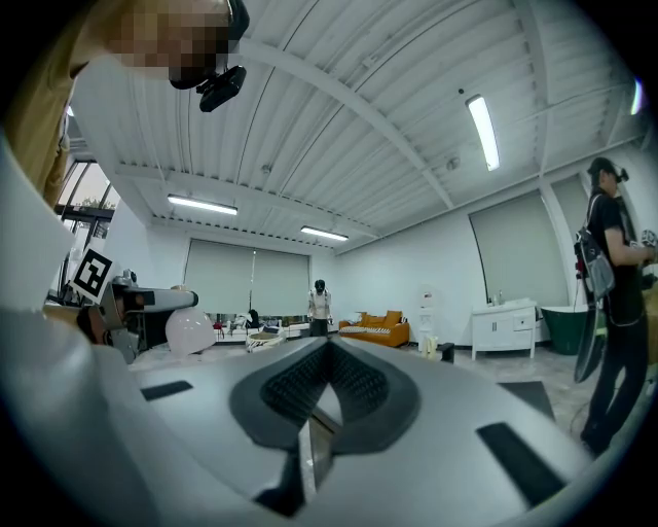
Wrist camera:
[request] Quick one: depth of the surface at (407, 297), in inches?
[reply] about 123.0 inches
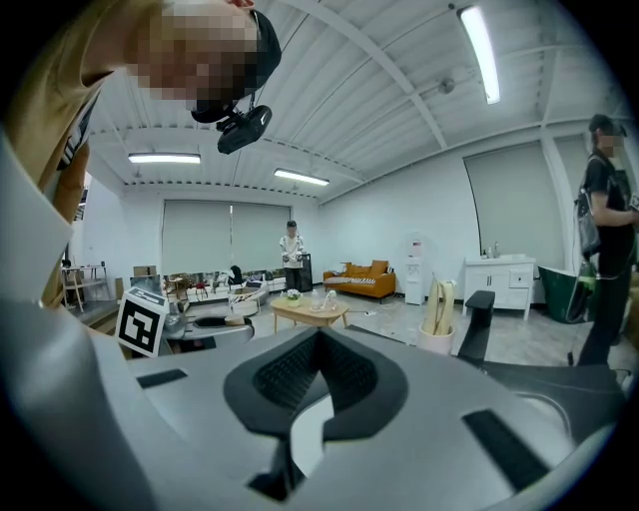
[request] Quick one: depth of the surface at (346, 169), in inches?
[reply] about 112.4 inches
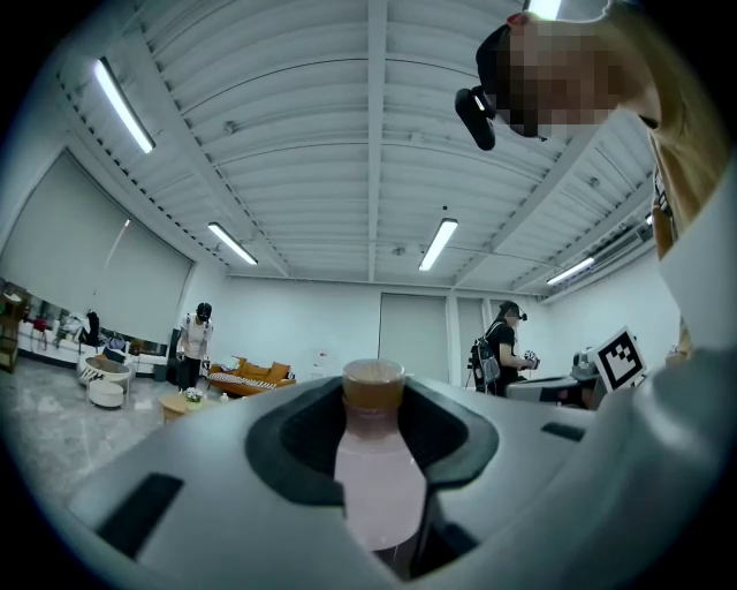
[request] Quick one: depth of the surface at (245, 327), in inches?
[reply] about 130.3 inches
